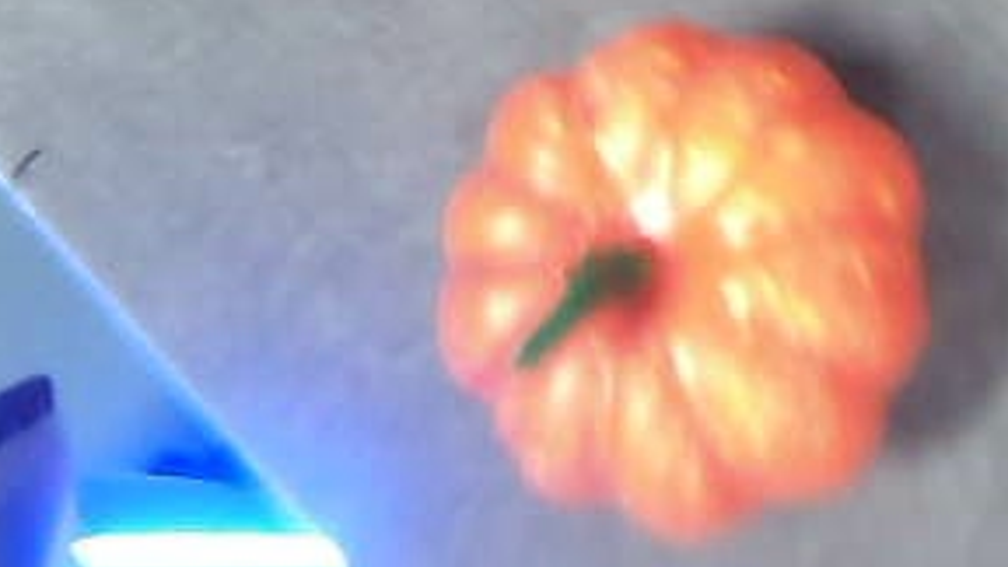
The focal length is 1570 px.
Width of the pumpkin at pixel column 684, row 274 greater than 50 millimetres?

Yes

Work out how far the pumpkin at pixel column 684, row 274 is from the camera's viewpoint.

~25.1 centimetres

